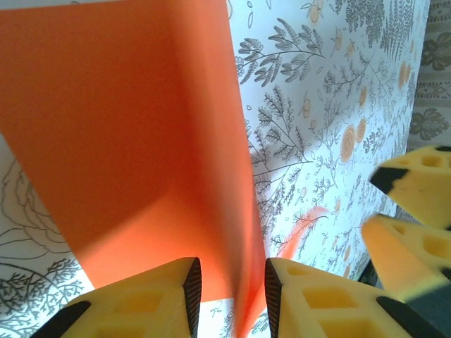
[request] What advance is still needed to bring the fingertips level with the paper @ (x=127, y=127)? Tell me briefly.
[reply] Estimated 27 millimetres.
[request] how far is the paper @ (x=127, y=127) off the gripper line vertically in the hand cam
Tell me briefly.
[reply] It's 42 millimetres up.
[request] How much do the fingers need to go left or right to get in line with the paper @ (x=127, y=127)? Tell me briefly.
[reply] Close to 38 millimetres to the left.
